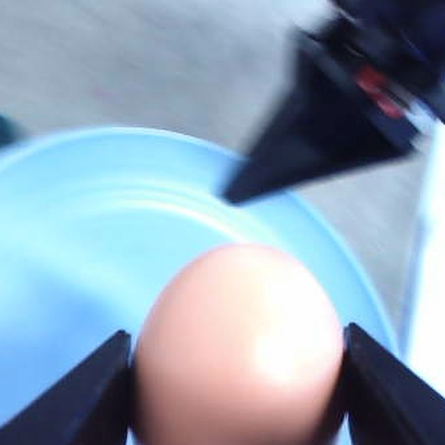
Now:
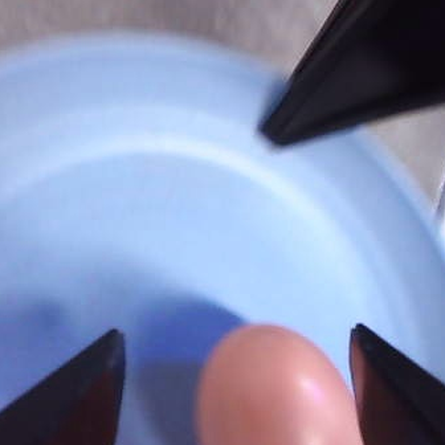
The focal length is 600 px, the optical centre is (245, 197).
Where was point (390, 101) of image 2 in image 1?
moved
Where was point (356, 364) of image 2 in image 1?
on the gripper
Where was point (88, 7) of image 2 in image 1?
hidden
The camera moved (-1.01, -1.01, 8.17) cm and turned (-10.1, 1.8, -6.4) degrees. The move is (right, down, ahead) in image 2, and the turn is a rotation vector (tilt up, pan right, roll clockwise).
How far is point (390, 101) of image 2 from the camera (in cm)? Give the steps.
Same point in image 1: it moved, so can't triangulate
Estimated depth ≈ 19.6 cm
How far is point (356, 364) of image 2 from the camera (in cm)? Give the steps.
Same point in image 1: it moves with the camera, so can't triangulate
Estimated depth ≈ 11.7 cm
